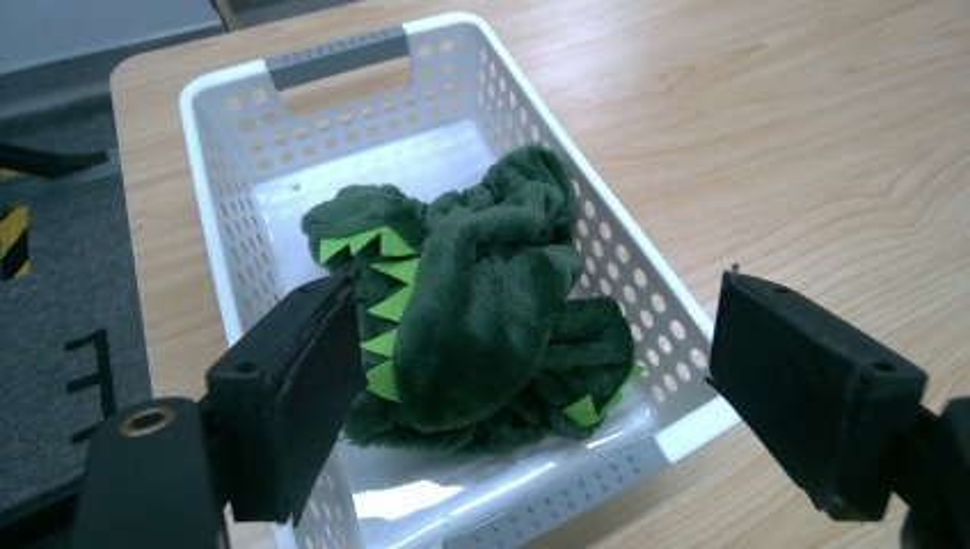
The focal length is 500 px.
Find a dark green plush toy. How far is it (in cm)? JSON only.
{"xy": [476, 314], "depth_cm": 16.8}
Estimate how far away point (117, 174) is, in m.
1.05
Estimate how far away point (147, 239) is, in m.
0.30
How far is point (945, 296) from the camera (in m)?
0.29
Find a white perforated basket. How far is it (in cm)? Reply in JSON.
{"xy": [229, 241], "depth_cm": 22.2}
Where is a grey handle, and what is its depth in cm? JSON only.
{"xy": [337, 60], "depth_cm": 27.8}
